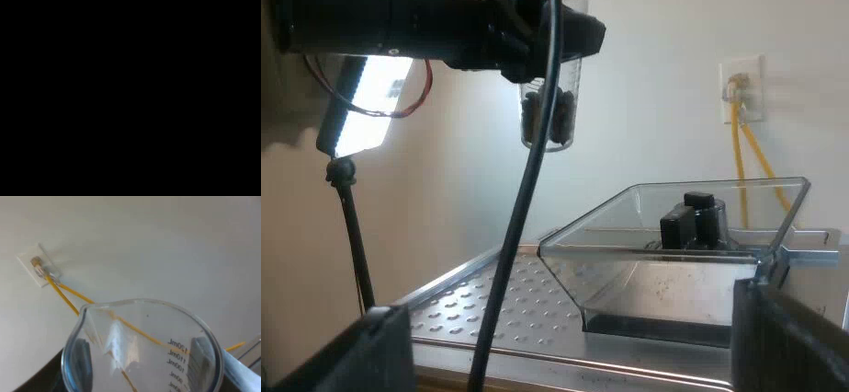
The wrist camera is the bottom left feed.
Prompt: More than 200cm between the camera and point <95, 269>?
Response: Nope

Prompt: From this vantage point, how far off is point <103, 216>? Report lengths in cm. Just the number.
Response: 85.7

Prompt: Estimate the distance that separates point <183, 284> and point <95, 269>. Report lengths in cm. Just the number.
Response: 35.5

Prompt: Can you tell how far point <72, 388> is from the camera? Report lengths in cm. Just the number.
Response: 9.0

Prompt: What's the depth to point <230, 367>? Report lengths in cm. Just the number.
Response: 8.7

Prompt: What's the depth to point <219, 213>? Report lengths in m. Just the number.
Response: 1.002

